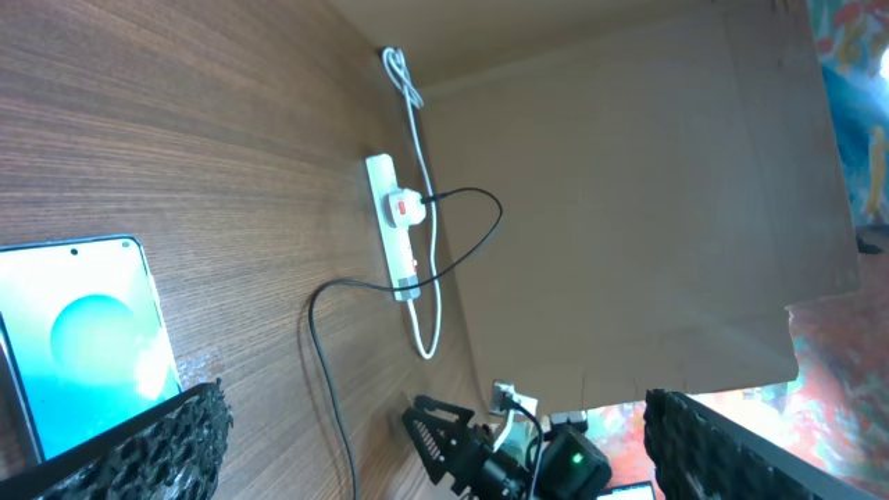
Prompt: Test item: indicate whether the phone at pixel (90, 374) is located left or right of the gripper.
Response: left

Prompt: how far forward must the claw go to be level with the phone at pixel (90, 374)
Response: 0.086 metres

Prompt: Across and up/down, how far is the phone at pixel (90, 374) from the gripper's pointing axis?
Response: left 0.160 metres, then down 0.067 metres

